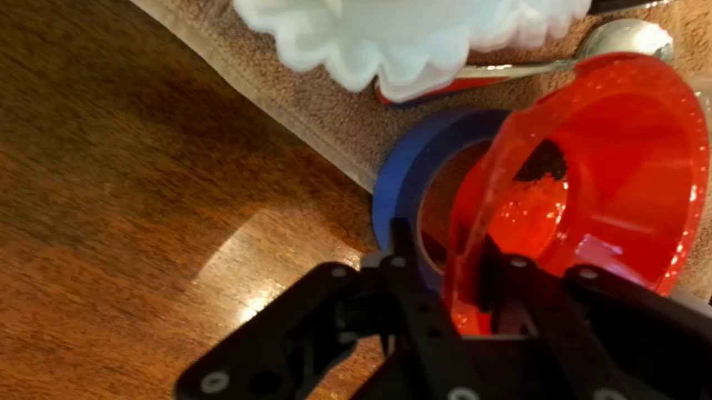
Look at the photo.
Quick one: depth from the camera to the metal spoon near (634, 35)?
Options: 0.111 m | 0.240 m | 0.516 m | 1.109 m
0.240 m
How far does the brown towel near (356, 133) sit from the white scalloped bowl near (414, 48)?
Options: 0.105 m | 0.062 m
0.062 m
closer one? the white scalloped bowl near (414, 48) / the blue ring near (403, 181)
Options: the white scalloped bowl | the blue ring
the white scalloped bowl
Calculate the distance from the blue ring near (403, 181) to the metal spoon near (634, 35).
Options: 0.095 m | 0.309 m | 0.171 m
0.171 m
